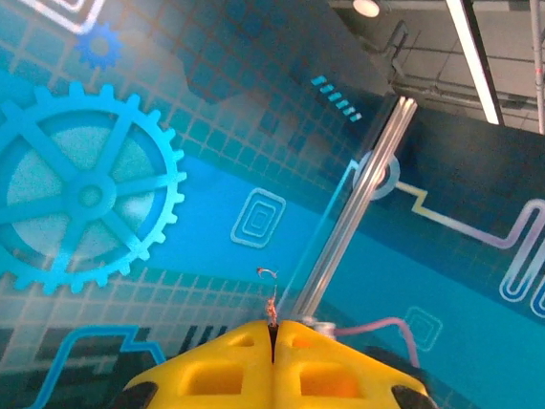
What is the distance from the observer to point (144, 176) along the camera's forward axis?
1.731 feet

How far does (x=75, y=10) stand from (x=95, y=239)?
0.28 meters

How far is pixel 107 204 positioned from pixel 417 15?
414.6 centimetres

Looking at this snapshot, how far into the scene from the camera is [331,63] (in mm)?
701

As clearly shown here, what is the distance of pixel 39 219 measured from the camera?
0.45 metres

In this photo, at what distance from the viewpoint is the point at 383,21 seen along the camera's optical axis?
3491 mm

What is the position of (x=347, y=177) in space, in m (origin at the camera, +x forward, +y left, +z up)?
(0.888, -0.178, 0.065)

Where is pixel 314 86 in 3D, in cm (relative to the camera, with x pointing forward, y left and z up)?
(69.4, -7.7, 21.9)

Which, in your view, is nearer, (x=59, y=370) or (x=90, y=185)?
(x=90, y=185)

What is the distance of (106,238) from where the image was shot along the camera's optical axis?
52.2 cm

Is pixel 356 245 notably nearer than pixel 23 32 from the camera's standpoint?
No

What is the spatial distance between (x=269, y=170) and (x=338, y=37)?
0.908 feet

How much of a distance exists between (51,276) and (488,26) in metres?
3.77

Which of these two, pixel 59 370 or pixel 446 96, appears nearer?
pixel 59 370

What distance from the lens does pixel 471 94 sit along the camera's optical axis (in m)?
3.47

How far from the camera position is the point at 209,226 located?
25.54 inches

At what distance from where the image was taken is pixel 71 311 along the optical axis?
523 millimetres
